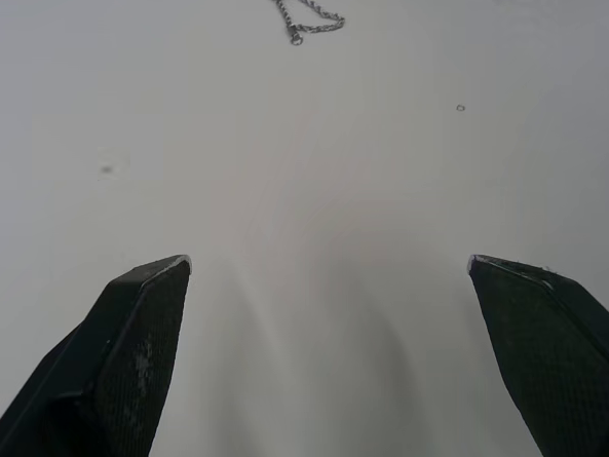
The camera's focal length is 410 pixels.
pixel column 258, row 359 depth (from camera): 13.6 centimetres.
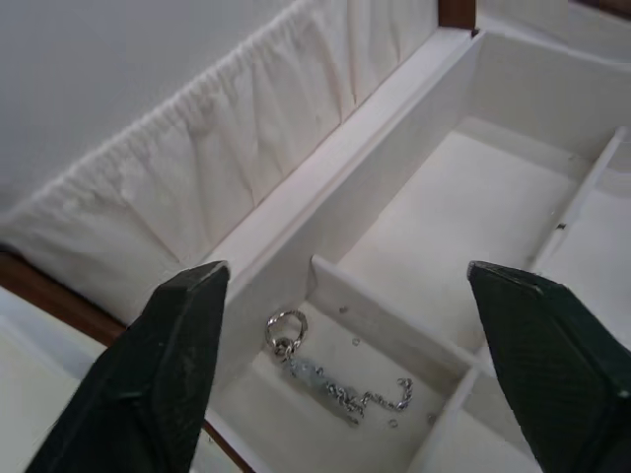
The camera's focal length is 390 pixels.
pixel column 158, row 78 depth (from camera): 11.3 centimetres.
